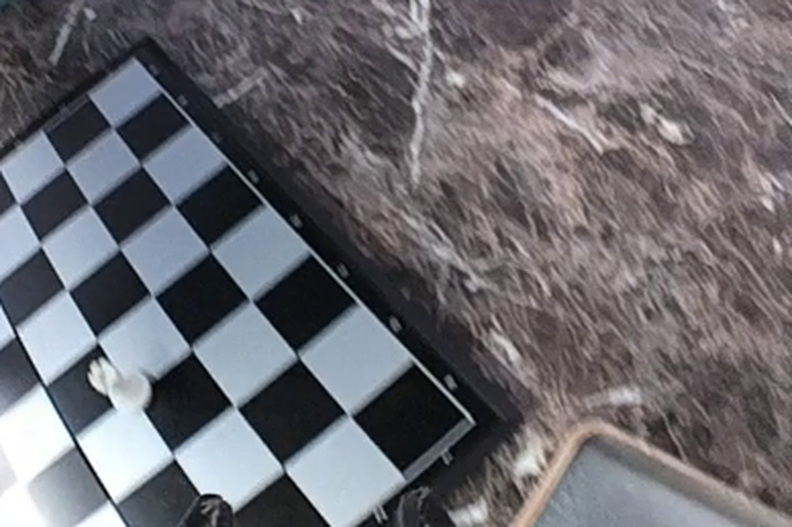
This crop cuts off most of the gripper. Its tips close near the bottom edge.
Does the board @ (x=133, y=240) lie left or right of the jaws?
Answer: Looks like left.
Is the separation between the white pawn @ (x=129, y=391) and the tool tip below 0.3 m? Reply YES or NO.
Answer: YES
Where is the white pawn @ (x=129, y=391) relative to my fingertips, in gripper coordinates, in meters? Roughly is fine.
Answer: It's 0.08 m left, 0.11 m down and 0.14 m forward.
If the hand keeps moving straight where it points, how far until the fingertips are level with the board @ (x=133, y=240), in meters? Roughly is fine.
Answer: I'd say 0.20 m.
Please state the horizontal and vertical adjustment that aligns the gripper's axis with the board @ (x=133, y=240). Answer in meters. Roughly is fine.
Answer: To center the board @ (x=133, y=240) on the tool axis, the gripper moves 0.08 m left and 0.08 m down.
